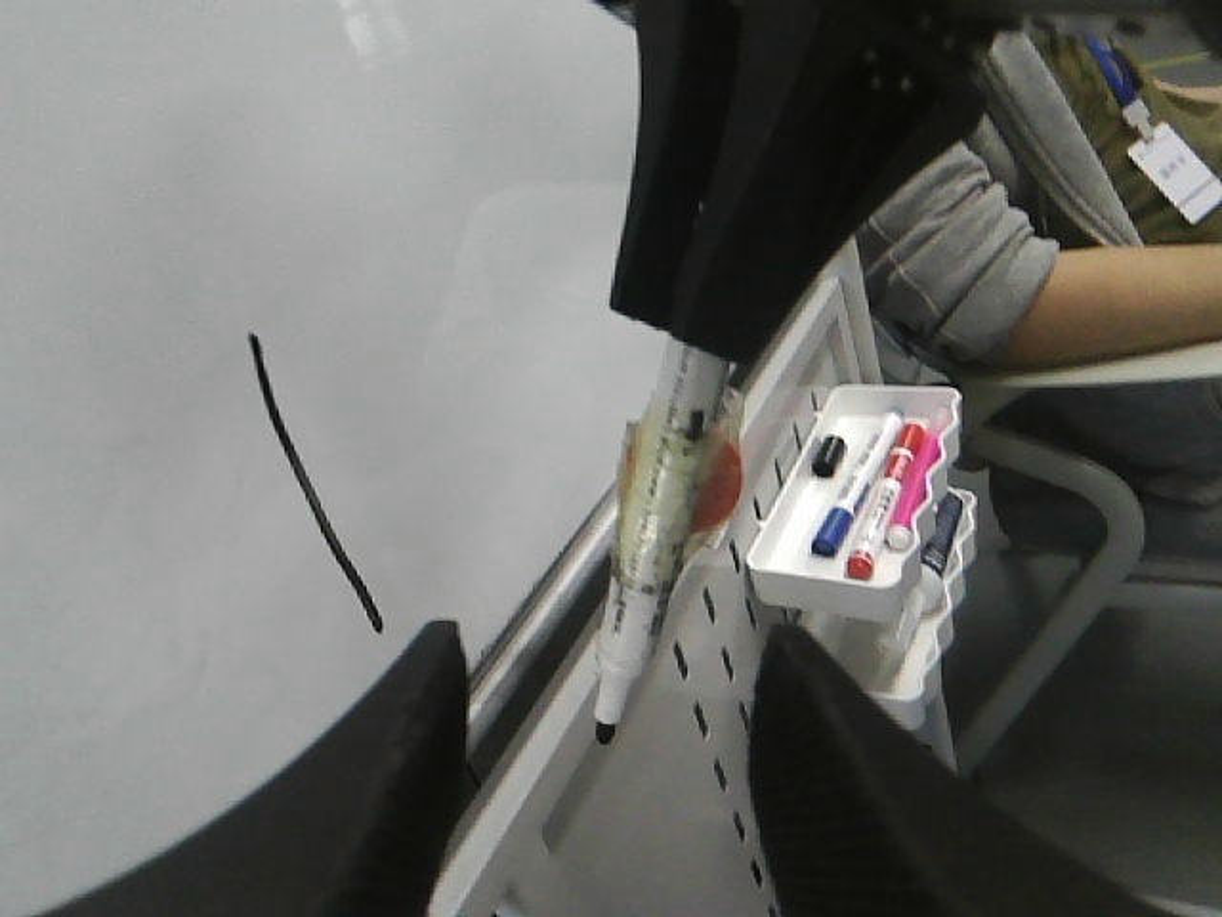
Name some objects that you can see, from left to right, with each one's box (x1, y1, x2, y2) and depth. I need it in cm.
- white plastic tray: [747, 386, 960, 623]; 51.9 cm
- blue marker: [811, 411, 903, 558]; 55.1 cm
- black marker cap: [811, 436, 846, 478]; 61.7 cm
- red marker: [846, 422, 926, 581]; 51.3 cm
- pink marker: [886, 409, 949, 550]; 52.9 cm
- chair: [955, 342, 1222, 772]; 83.9 cm
- white ID badge: [1128, 122, 1222, 225]; 87.6 cm

